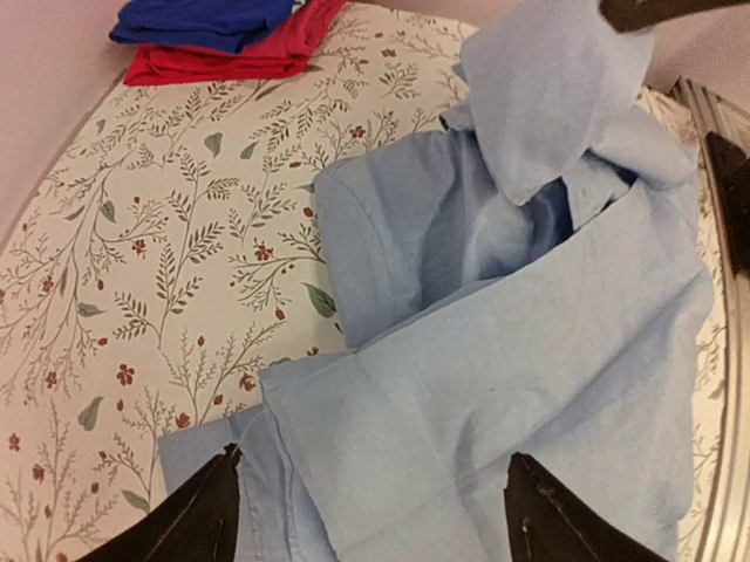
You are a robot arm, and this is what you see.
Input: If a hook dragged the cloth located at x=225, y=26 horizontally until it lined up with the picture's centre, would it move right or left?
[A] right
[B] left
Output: [A]
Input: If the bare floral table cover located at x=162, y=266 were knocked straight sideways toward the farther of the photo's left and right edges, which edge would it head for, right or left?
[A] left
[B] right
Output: [B]
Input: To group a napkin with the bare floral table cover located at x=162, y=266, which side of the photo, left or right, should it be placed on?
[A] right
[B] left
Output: [B]
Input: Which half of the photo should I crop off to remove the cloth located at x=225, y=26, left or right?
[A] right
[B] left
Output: [B]
